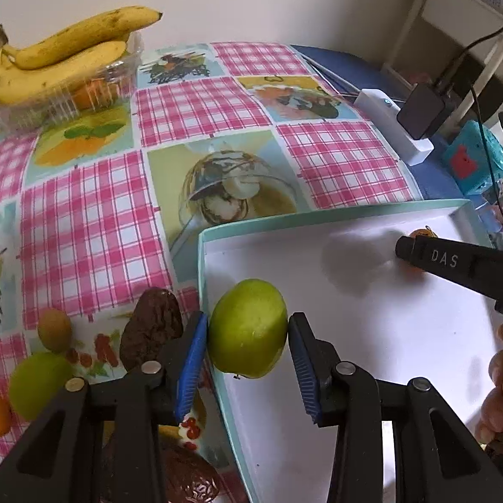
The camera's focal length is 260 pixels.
Q: How wide does the hand have to open to take the green fruit near [248, 323]?
A: 0.034 m
Q: How far is the green fruit near [248, 323] from me, looking through this camera?
A: 0.104 m
